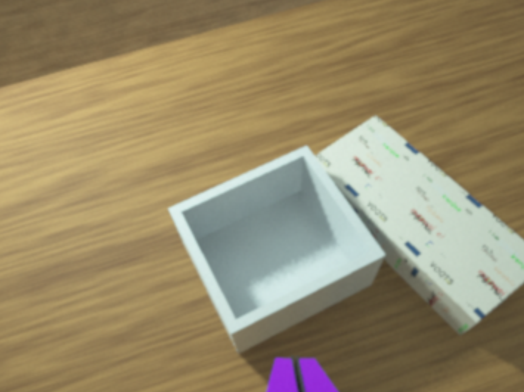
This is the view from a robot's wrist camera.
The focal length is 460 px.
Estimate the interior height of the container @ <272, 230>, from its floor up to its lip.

5.0 centimetres

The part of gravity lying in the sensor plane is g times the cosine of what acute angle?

58°

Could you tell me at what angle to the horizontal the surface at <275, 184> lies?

90°

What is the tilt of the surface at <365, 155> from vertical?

90°

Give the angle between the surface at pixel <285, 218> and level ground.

0°

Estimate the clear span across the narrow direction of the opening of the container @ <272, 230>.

9.4 centimetres

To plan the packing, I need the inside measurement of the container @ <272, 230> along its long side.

10.4 centimetres

